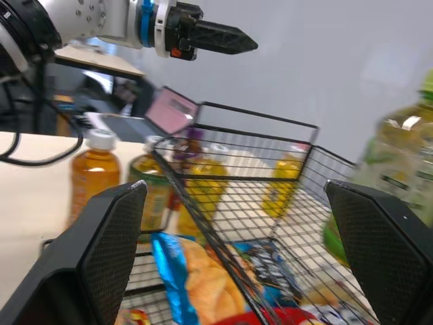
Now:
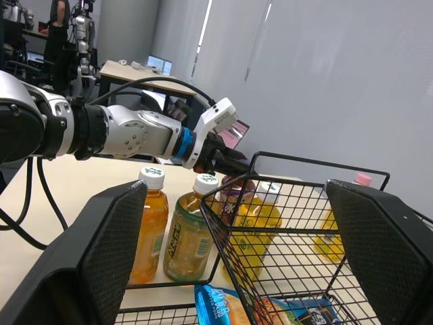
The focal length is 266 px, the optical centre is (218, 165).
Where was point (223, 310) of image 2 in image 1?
[179, 250]
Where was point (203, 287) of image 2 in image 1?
[159, 234]
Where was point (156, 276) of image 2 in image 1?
hidden
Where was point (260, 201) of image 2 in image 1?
[209, 159]
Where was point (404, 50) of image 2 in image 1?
[335, 28]
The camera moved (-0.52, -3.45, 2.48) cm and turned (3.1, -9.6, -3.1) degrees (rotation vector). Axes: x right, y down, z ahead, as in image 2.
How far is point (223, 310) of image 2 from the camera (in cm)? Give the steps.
Same point in image 1: (179, 250)
Lens distortion: small
With the camera's turn undone = (179, 250) rotated by (-3.1, 9.6, 3.1) degrees = (219, 264)
Disparity in y = 264 - 310 = -46 px
Pixels from centre = 264 - 165 = 99 px
Depth = (focal length * move down - pixels from centre * move ahead) / disparity = (266 * (-3.45) - 99 * 2.48) / (-46) = (-917.7 - 245.52) / (-46) = -1163.22 / (-46) = 25.3 cm
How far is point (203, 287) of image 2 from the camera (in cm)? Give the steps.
Same point in image 1: (159, 234)
Lens distortion: small
With the camera's turn undone = (159, 234) rotated by (-3.1, 9.6, 3.1) degrees = (200, 246)
Disparity in y = 246 - 287 = -41 px
Pixels from centre = 246 - 165 = 81 px
Depth = (focal length * move down - pixels from centre * move ahead) / disparity = (266 * (-3.45) - 81 * 2.48) / (-41) = (-917.7 - 200.88) / (-41) = -1118.58 / (-41) = 27.3 cm
